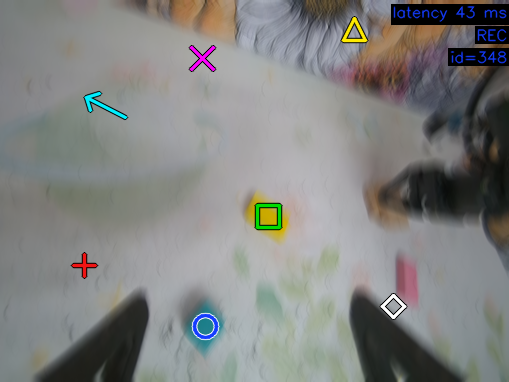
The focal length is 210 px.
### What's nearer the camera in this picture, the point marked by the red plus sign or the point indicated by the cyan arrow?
point marked by the red plus sign

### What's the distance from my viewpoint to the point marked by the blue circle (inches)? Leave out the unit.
8.5

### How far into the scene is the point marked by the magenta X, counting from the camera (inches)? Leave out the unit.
15.0

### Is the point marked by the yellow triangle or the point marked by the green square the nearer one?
point marked by the green square

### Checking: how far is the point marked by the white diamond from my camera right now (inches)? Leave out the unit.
13.9

